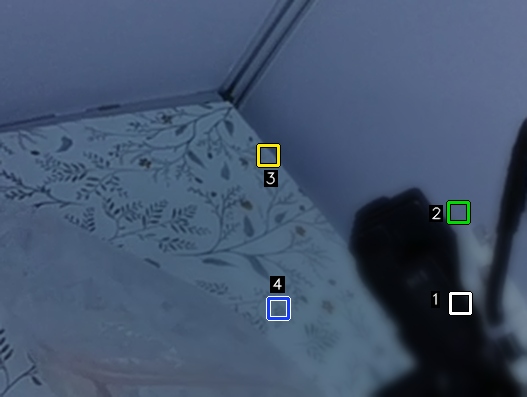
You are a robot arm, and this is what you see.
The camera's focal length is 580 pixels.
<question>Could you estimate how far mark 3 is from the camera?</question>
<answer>0.761 m</answer>
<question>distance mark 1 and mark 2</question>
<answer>0.558 m</answer>
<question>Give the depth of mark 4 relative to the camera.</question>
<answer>0.588 m</answer>
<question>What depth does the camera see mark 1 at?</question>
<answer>0.148 m</answer>
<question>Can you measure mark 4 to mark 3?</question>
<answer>0.242 m</answer>
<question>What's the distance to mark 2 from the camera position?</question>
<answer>0.675 m</answer>
